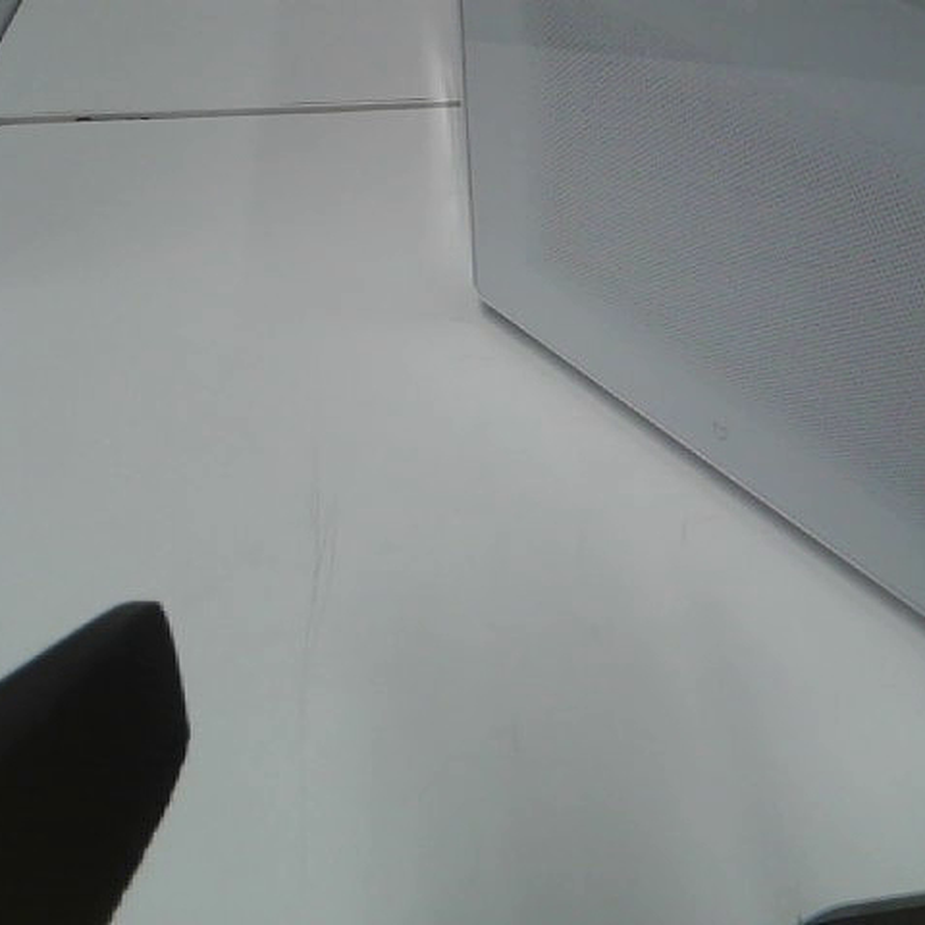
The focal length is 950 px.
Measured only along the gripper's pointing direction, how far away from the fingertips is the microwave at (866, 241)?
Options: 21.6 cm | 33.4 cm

21.6 cm

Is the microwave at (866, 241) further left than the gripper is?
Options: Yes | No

No

